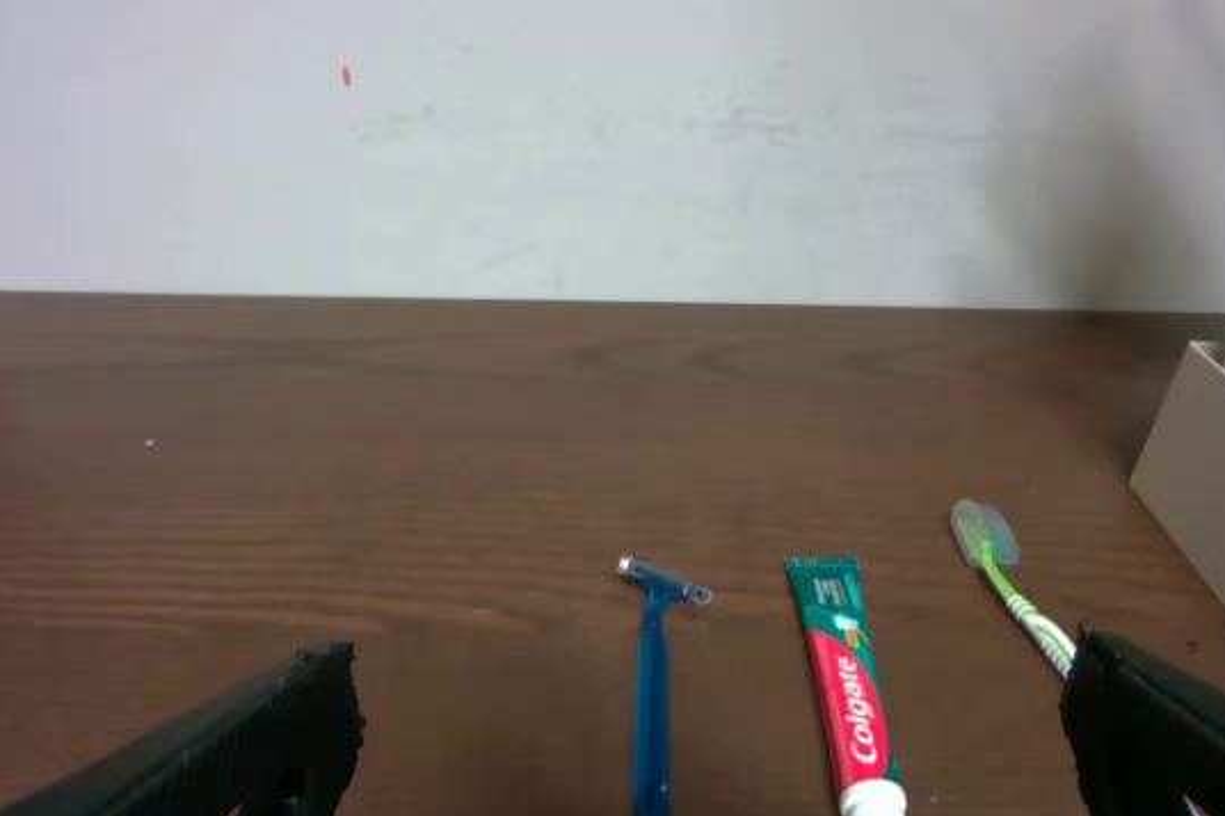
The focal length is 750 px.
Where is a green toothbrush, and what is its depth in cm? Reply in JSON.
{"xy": [983, 536], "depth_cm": 36.6}
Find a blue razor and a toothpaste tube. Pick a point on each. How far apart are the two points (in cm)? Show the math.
Blue razor: pixel (670, 590), depth ≈ 33.8 cm
Toothpaste tube: pixel (821, 574), depth ≈ 34.1 cm
Offset across the image ≈ 6.9 cm
Depth offset = 34.1 - 33.8 = 0.3 cm
Total distance = √(offset across the image² + depth offset²) = √(6.9² + 0.3²) = 6.9 cm
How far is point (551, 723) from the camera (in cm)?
27.9
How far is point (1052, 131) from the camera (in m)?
0.563
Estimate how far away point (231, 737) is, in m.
0.071
